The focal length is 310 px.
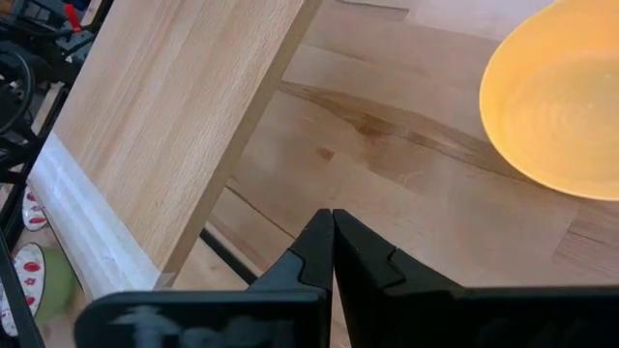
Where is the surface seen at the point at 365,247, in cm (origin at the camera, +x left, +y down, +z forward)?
(-1.4, 1.8, 7.7)

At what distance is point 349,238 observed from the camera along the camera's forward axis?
0.272ft

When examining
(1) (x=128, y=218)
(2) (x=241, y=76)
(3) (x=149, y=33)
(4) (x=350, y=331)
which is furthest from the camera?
(3) (x=149, y=33)

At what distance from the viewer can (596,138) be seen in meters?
0.190

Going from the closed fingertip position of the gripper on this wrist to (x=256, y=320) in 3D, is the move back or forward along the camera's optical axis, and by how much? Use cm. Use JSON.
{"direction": "back", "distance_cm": 7.5}

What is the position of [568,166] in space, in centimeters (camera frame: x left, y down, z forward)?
(-16.1, -0.5, 19.2)

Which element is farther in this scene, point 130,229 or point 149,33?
point 149,33

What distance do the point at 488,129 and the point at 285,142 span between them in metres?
0.188

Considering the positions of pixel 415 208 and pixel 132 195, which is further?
pixel 415 208

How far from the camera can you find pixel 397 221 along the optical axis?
246 millimetres

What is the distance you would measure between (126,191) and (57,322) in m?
0.437

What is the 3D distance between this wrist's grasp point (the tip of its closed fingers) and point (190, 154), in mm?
95

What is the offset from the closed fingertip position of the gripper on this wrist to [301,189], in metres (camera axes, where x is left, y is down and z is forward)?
(0.017, -0.004, 0.190)

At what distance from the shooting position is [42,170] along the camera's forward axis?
0.823ft

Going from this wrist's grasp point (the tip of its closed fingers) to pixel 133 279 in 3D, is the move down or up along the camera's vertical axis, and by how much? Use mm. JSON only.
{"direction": "down", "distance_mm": 37}

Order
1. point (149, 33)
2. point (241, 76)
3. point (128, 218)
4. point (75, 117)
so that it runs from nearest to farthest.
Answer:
point (241, 76), point (128, 218), point (149, 33), point (75, 117)

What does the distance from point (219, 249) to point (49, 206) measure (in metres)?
0.153

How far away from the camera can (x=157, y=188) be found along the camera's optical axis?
0.172 meters

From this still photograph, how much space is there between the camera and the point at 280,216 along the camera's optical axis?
30.4 centimetres

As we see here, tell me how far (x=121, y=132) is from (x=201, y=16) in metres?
0.090

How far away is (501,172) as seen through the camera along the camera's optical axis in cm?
21.6

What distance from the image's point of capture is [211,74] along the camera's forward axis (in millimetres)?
169

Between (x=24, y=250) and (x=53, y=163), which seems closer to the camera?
(x=53, y=163)

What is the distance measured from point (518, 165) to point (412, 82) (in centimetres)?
12.0

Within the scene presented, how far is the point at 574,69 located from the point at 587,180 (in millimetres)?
74

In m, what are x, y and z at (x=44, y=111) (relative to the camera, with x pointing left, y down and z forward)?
(0.540, -0.129, 0.637)

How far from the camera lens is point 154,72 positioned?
0.649 feet
